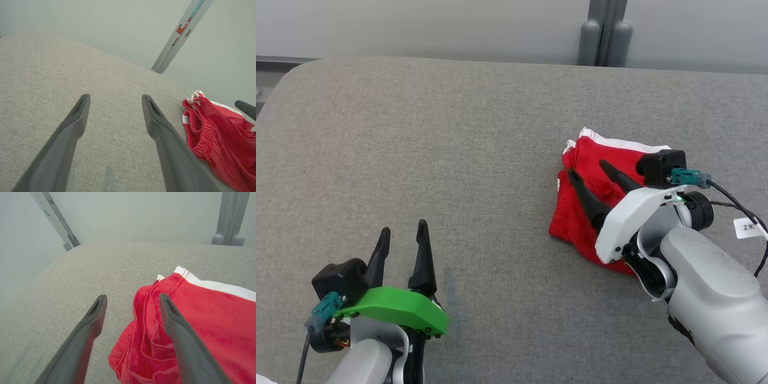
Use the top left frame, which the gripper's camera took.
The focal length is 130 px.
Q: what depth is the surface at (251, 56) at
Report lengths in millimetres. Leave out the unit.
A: 689
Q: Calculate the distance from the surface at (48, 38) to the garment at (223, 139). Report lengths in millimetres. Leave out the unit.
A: 469
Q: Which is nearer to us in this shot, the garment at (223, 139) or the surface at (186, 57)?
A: garment at (223, 139)
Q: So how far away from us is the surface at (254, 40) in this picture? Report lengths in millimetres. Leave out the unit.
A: 641
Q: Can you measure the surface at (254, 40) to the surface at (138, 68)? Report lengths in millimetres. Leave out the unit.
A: 628
